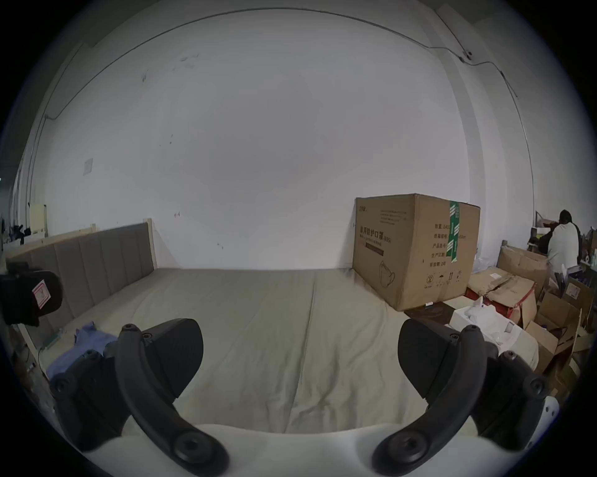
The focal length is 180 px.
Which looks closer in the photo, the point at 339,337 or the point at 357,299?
the point at 339,337

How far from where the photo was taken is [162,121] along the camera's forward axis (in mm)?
903

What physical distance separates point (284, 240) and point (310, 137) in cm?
71.6

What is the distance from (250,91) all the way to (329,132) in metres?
0.648

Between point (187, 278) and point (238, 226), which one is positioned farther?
point (238, 226)

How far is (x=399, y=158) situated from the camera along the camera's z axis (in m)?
1.092

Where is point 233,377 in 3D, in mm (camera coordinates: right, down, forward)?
(-167, 356, 344)

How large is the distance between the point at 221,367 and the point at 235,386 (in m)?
0.076

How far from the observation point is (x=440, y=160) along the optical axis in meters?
1.099

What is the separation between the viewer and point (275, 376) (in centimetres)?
36.4

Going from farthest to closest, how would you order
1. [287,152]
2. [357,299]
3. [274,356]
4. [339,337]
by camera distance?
[287,152], [357,299], [339,337], [274,356]

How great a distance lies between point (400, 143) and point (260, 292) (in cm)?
139.8

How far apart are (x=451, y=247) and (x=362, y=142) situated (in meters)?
0.887

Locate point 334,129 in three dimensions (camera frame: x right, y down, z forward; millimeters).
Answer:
(242, -743, 1038)

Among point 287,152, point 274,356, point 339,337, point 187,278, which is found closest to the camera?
point 274,356

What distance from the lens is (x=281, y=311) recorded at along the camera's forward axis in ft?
2.224

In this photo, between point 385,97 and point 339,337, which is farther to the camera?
point 385,97

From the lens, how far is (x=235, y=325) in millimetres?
569

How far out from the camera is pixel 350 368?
1.252ft

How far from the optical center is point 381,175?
1117mm

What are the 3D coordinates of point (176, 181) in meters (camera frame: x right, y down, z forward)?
(-0.867, -0.407, 1.017)

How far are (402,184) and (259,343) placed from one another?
52.36 inches

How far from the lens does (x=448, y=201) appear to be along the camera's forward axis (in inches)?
22.53
